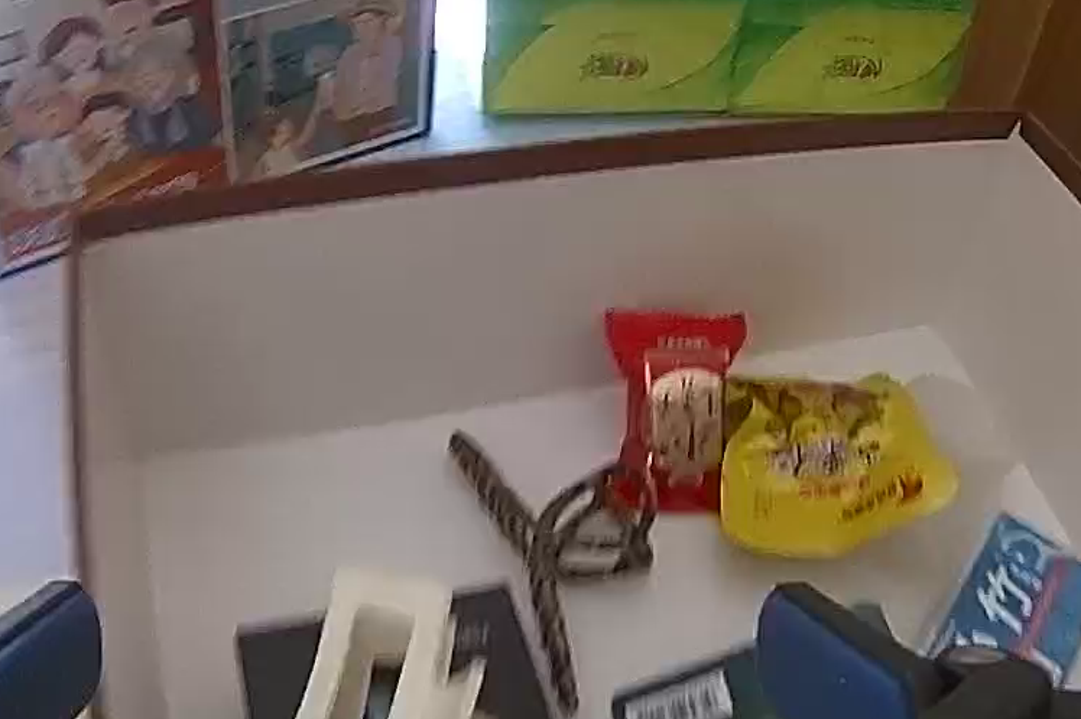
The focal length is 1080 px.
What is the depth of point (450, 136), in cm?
52.0
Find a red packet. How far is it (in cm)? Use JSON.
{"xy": [672, 360], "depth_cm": 36.9}
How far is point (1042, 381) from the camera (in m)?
0.371
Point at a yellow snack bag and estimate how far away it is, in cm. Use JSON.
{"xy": [825, 464], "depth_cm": 35.0}
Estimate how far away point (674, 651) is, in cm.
33.2
